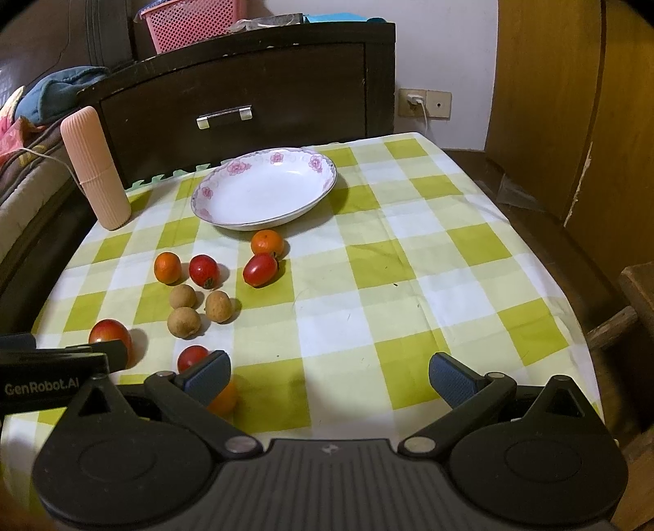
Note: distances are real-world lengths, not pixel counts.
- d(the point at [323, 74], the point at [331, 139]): 118 mm
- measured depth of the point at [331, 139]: 475 mm
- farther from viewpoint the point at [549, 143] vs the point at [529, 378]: the point at [549, 143]
